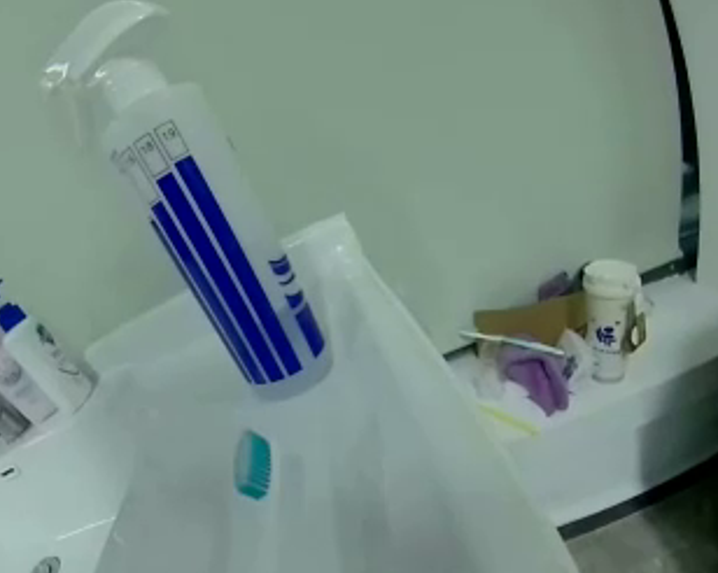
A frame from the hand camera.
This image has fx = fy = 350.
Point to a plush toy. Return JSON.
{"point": null}

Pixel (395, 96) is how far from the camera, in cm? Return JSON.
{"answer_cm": 55.0}

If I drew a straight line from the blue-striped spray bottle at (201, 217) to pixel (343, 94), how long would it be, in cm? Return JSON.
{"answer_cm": 44.6}

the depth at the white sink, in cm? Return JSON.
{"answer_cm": 13.4}

